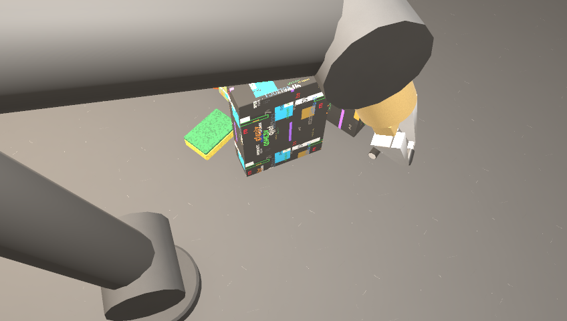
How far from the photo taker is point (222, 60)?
0.318m

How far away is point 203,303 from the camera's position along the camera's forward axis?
2.346 feet

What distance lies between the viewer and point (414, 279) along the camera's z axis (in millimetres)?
742

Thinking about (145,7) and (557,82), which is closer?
(145,7)

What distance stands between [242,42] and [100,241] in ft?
0.945

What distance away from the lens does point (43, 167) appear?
0.845 m

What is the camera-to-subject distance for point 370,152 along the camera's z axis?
859mm

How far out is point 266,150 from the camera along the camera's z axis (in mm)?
791

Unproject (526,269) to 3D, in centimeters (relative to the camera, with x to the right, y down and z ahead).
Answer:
(43.4, 19.4, 75.6)

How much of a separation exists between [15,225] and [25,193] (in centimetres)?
2.8

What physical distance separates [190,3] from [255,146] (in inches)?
18.49

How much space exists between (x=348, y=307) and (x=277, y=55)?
0.515m

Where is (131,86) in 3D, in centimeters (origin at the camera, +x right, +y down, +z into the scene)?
(-10.7, -5.2, 29.9)

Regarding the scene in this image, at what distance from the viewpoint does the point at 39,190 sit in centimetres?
38.7

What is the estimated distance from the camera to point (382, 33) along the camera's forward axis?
1.143 feet

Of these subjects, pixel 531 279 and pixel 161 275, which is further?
pixel 531 279

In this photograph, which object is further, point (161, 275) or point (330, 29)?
point (161, 275)

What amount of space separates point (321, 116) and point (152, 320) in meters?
0.446

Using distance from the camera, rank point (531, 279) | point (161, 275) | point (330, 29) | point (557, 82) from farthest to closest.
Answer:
1. point (557, 82)
2. point (531, 279)
3. point (161, 275)
4. point (330, 29)

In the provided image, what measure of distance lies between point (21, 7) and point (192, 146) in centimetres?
61.4

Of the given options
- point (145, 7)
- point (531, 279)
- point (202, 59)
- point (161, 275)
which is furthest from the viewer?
point (531, 279)

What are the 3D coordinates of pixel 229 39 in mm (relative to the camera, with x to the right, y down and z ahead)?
(-40, -89, 313)

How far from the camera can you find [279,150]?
81.1 cm
